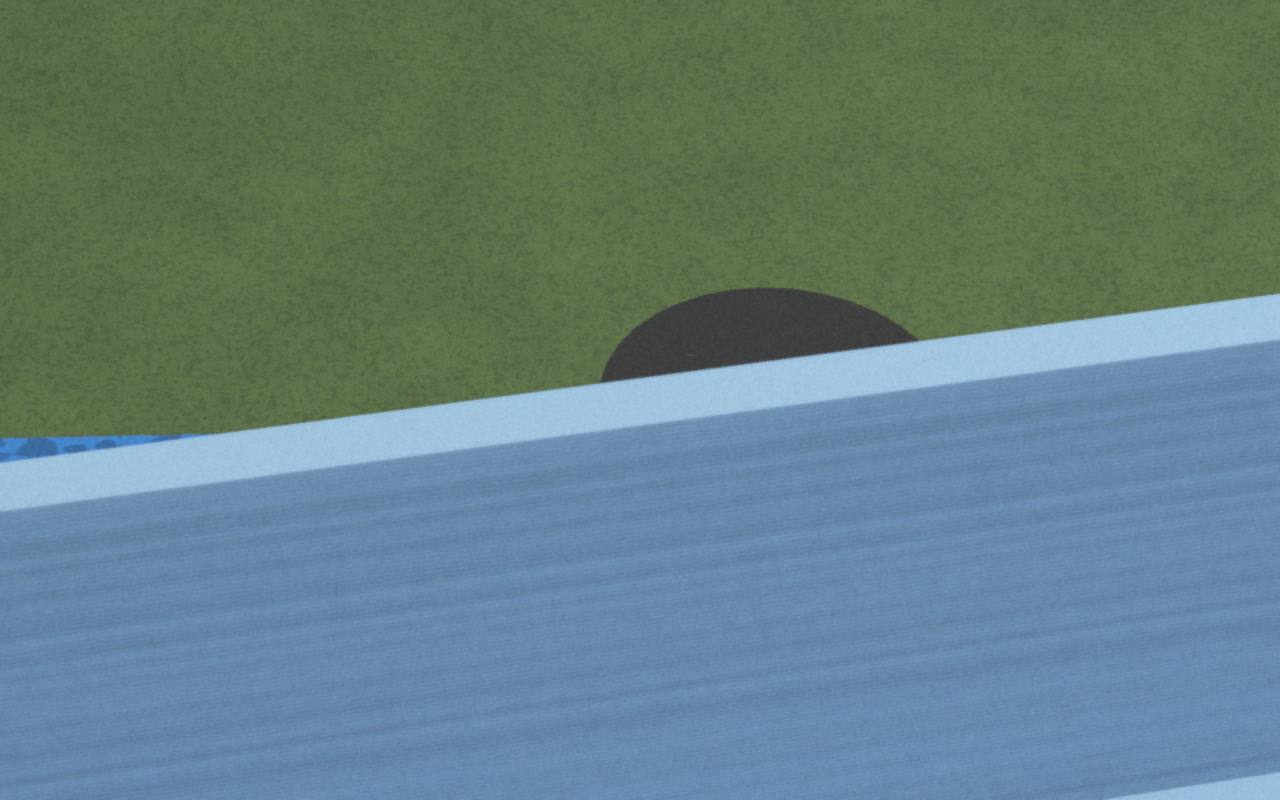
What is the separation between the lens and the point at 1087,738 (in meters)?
0.505

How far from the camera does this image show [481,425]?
0.454 metres

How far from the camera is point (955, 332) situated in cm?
193.4

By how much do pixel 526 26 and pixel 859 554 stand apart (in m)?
1.651

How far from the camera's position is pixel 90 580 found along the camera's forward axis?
17.74 inches

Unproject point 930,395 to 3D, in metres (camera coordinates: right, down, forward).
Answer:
(0.032, -0.001, 0.462)

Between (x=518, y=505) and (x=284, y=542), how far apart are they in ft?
0.086

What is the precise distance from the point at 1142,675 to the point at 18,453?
0.523 ft

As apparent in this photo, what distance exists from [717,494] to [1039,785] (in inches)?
2.77

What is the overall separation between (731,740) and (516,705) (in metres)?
0.028

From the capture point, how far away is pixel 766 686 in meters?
0.486

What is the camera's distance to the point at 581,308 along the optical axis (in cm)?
194.0

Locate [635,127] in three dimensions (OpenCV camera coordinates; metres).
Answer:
(-0.002, -0.135, 2.048)

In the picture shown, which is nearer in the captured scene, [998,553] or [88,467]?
[88,467]

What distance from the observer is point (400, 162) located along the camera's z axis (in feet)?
6.633

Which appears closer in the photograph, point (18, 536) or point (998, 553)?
point (18, 536)

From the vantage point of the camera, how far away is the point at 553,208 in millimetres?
1997

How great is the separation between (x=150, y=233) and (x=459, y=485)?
153.8 centimetres

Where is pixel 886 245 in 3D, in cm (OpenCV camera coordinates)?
(11.8, -7.4, 198.2)

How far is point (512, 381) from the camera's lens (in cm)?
189.9
